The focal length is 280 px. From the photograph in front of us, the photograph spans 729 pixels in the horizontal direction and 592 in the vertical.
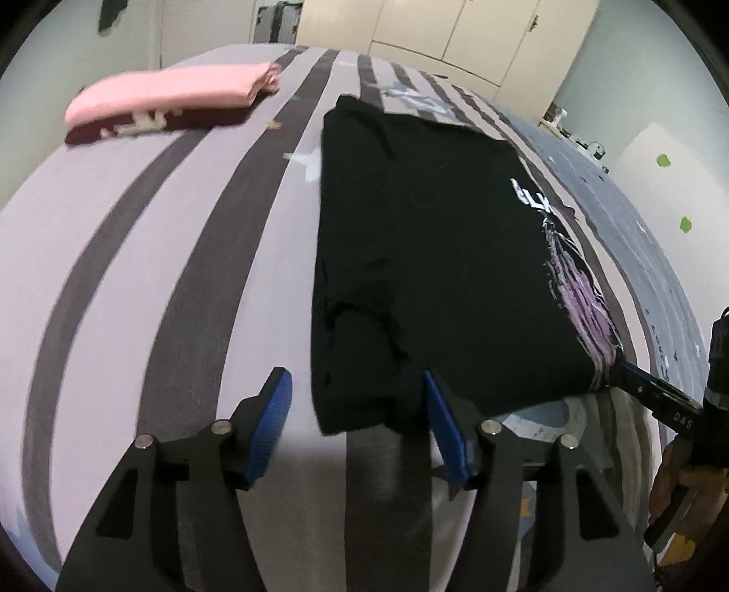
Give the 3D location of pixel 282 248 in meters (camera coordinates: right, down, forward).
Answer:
(-0.045, -0.029, 0.164)

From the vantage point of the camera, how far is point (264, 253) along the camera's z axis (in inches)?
6.28

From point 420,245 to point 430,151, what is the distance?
147 mm

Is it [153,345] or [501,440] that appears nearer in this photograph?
[501,440]

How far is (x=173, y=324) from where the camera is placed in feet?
0.403

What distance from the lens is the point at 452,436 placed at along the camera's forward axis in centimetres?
7.7

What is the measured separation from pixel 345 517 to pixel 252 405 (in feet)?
0.218

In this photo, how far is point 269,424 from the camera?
86 mm

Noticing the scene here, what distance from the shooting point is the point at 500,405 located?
133 millimetres

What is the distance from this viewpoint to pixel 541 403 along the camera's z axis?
0.143m

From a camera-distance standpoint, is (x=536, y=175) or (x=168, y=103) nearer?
(x=168, y=103)

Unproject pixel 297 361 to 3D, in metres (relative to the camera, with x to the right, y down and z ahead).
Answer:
(-0.028, 0.031, 0.130)

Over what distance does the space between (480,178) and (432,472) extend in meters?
0.268

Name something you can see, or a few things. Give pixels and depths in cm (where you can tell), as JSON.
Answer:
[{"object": "folded black printed T-shirt", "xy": [423, 237], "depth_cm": 18.3}, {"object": "grey-and-white striped bed", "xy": [151, 254], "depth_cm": 14.1}, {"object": "cream wardrobe doors", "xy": [460, 41]}]

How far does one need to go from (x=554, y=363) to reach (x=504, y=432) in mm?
119

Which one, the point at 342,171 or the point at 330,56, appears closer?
the point at 342,171

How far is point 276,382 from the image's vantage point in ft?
0.337

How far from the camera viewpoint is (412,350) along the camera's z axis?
0.132 metres
